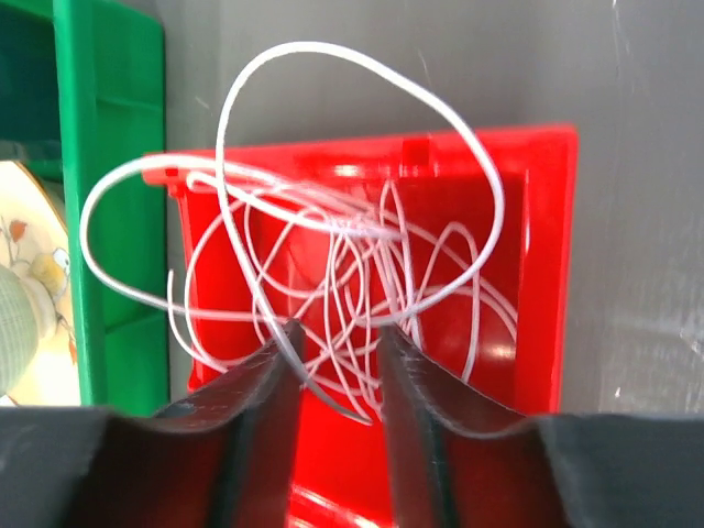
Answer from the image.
Please report the distance between the fingertips and the green bin @ [110, 165]. About 15.8 cm.
Is the red tray @ [540, 276] to the gripper's left or to its right? Right.
